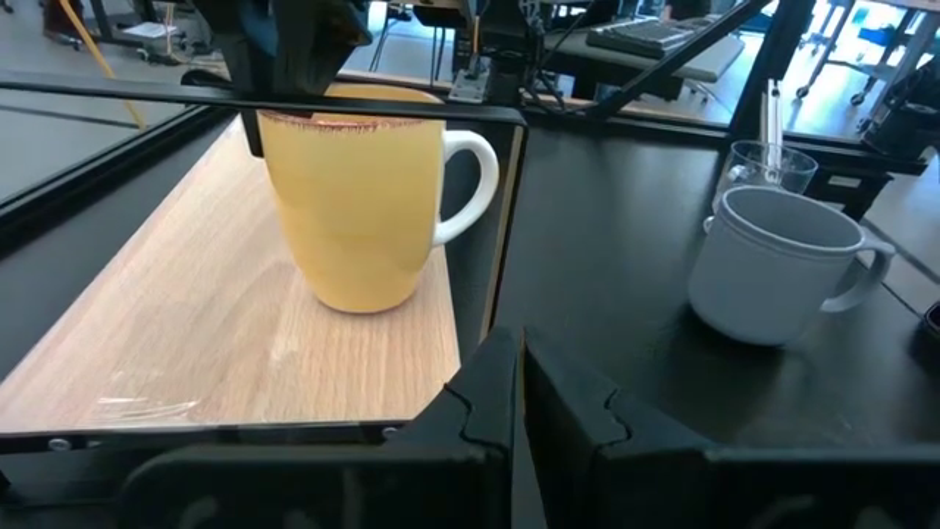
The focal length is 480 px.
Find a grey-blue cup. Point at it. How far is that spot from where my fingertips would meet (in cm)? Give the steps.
Where the fingertips would meet: at (517, 351), depth ≈ 11.0 cm
Grey-blue cup: at (771, 259), depth ≈ 29.6 cm
Forward = object depth - fingertip depth = 29.6 - 11.0 = 18.6 cm
Right of the fingertips ≈ 17.7 cm
Down from the fingertips ≈ -2.5 cm
Distance = √(forward² + right² + down²) = √(18.6² + 17.7² + (-2.5)²) = 25.8 cm
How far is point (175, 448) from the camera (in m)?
0.193
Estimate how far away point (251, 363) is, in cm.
22.1
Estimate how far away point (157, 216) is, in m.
0.304
